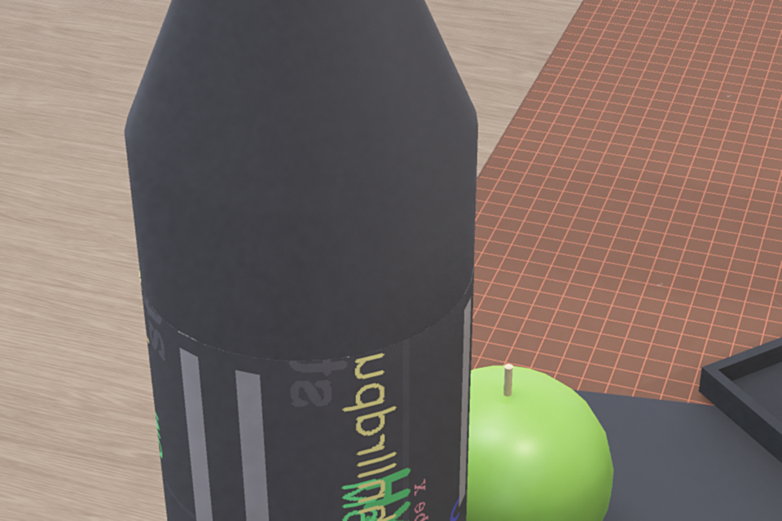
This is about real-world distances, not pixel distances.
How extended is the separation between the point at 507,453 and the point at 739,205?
261 millimetres

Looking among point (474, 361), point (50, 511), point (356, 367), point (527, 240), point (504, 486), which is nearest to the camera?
point (356, 367)

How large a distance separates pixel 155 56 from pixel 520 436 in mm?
178

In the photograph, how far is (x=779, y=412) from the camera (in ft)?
1.776

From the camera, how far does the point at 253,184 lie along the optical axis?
304mm

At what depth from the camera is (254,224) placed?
0.307 metres

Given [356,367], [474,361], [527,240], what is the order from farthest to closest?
[527,240] → [474,361] → [356,367]

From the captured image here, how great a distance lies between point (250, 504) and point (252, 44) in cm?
10.8

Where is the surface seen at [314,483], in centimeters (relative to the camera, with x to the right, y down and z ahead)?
(-1.7, 4.9, 34.3)

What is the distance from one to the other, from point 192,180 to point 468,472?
0.168 meters

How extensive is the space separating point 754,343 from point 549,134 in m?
0.173

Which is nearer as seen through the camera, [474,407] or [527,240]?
[474,407]

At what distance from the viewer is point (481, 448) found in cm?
44.5

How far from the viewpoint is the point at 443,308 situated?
0.336 meters

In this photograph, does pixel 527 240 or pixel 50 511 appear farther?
pixel 50 511

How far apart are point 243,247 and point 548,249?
1.114 ft

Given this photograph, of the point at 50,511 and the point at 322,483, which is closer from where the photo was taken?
the point at 322,483

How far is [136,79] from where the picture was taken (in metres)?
2.332

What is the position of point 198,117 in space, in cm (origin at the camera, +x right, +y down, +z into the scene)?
(-3.8, -2.8, 30.7)

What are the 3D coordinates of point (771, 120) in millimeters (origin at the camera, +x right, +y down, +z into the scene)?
(178, -66, 728)

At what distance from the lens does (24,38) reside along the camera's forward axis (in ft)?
8.038

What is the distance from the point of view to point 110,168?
2.113 meters

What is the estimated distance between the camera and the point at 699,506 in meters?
0.506
